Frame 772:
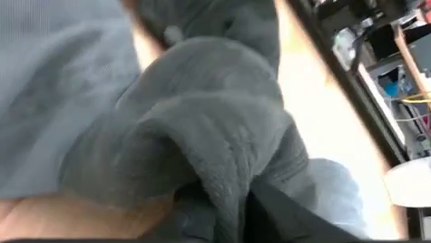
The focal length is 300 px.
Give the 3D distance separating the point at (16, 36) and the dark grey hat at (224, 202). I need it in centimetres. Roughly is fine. 12 cm.
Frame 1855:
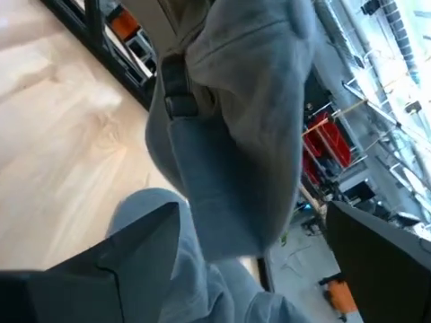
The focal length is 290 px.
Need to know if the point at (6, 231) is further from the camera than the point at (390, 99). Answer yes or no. No.
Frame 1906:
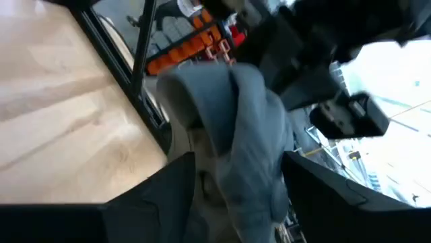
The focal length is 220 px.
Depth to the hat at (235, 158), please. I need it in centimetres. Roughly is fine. 9 cm.
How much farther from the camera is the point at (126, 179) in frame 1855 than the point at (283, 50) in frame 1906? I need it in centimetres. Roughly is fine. 24 cm.
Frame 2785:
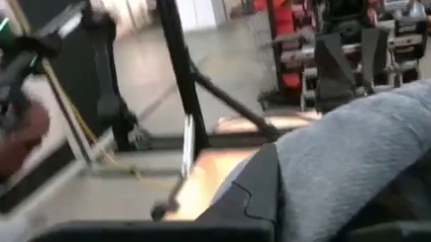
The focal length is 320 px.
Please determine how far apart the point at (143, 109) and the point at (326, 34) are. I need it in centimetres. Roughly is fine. 331 cm.
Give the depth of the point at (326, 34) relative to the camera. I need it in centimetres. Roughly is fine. 38 cm.
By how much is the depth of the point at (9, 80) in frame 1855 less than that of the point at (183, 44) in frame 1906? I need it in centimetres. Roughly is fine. 210 cm.
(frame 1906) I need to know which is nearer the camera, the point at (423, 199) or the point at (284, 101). The point at (284, 101).
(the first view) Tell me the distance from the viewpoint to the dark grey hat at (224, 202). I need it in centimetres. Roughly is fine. 8 cm.
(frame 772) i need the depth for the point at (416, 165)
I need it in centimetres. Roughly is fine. 48 cm.
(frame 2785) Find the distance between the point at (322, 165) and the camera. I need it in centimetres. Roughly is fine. 8 cm.
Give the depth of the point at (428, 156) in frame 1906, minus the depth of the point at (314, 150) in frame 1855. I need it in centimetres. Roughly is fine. -139 cm.
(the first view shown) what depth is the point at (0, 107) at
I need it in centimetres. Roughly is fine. 12 cm.
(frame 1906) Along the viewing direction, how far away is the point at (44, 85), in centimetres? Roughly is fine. 32 cm.
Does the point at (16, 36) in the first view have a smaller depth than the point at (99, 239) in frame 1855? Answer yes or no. Yes.
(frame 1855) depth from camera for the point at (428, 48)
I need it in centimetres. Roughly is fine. 380 cm.
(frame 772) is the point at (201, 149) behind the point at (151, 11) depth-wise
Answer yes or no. No.
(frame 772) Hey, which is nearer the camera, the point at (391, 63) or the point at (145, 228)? The point at (145, 228).
